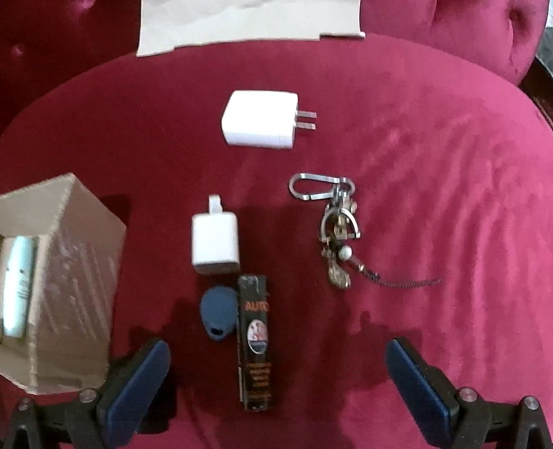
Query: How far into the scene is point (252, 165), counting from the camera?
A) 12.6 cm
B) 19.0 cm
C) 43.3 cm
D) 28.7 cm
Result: B
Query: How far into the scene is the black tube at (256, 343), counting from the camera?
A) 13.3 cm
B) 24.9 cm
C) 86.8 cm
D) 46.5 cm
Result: A
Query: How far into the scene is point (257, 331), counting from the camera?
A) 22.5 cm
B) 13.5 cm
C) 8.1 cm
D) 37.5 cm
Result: B
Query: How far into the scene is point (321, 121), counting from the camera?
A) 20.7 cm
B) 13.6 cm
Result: A
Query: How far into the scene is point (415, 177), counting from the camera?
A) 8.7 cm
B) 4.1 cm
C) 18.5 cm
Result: C
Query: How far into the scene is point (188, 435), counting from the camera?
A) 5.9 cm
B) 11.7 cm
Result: B
